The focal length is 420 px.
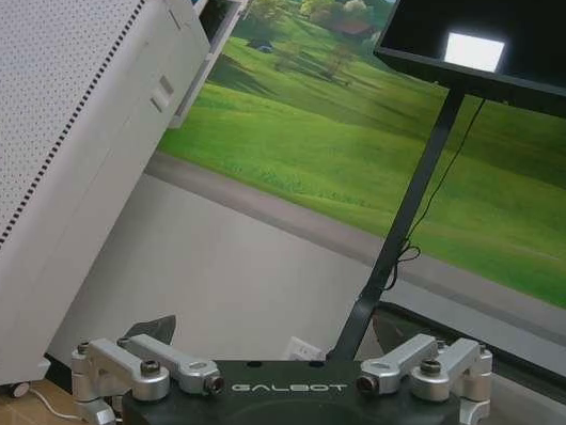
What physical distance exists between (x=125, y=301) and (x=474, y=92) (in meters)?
1.11

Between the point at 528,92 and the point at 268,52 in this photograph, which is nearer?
the point at 528,92

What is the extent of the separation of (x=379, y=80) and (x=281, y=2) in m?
0.46

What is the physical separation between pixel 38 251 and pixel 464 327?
1.02 metres

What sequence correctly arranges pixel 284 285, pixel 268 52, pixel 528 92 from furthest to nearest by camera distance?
pixel 268 52, pixel 284 285, pixel 528 92

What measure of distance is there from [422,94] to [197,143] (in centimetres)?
70.2

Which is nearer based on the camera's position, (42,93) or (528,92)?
(42,93)

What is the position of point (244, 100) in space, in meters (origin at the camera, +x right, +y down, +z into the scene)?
(-0.128, -0.361, 1.361)

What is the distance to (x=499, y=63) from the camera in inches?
39.22

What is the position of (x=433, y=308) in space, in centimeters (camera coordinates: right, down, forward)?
(38.4, 24.7, 109.3)

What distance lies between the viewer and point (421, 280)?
111.9 cm

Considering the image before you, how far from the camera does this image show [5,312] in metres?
0.82

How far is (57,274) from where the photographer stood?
36.75 inches

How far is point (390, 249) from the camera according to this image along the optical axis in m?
1.03

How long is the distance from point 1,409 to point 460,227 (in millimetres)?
1223

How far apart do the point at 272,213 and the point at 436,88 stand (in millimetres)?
605

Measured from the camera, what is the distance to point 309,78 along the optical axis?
135.0 centimetres

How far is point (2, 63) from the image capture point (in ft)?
3.00

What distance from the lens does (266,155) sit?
1292mm

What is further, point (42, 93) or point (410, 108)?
point (410, 108)

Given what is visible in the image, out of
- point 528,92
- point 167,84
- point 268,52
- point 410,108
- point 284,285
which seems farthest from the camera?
point 268,52

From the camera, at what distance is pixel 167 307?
119.7 centimetres

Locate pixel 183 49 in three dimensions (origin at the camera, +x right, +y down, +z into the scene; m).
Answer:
(-0.257, -0.417, 1.067)
